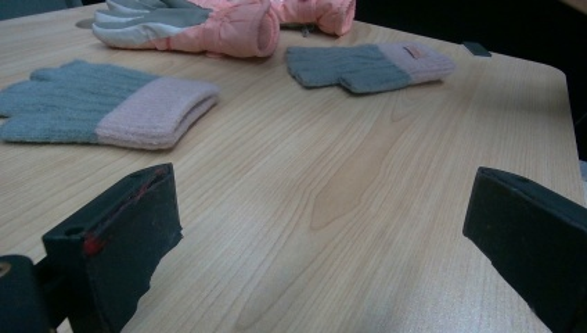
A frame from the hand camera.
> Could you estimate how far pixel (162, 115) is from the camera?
Estimated at 20.0 cm.
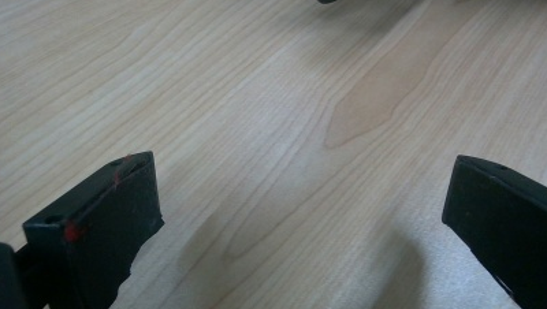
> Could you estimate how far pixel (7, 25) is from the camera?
Estimated at 17.8 cm.
